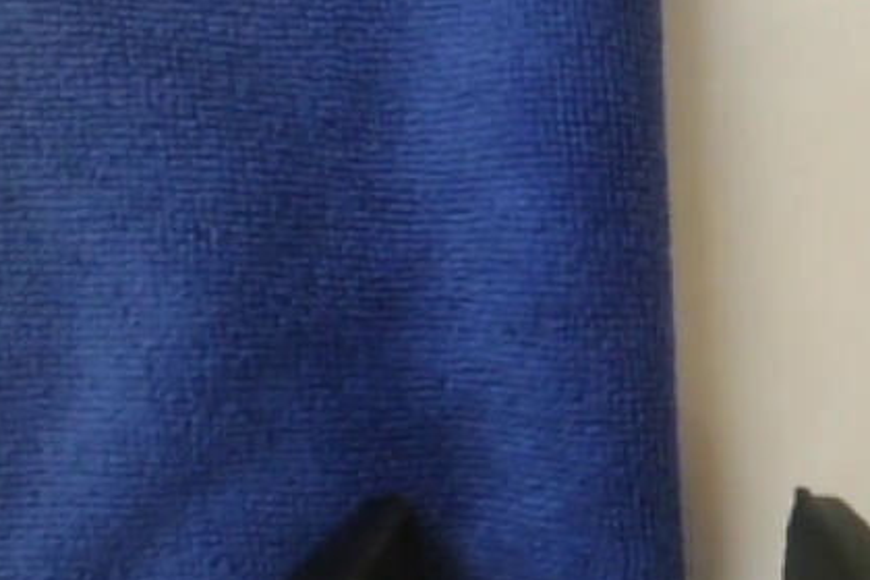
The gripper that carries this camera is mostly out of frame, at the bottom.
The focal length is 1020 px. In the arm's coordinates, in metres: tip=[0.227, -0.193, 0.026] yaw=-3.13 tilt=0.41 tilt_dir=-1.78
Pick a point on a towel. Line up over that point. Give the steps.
Towel: pixel (297, 210)
Going straight down, the gripper lands at: (601, 570)
Gap right in the image ≈ -0.037 m
Gap up in the image ≈ 0.042 m
Image right, in the arm's axes = (cos(yaw), sin(yaw)) = (cos(-3.13), sin(-3.13)) = (-1.000, -0.012)
Image up, in the arm's axes = (-sin(yaw), cos(yaw)) = (0.012, -1.000)
Move = gap right × image right + gap up × image up = -0.037 × (-1.000, -0.012) + 0.042 × (0.012, -1.000) = (0.038, -0.042) m
Goal = tip + move = (0.227, -0.193) + (0.038, -0.042) = (0.265, -0.235) m
Length of the move = √(0.038² + (-0.042)²) = 0.057 m
Lined up to begin with (within 0.02 m)? 0.057 ≥ 0.02, so no
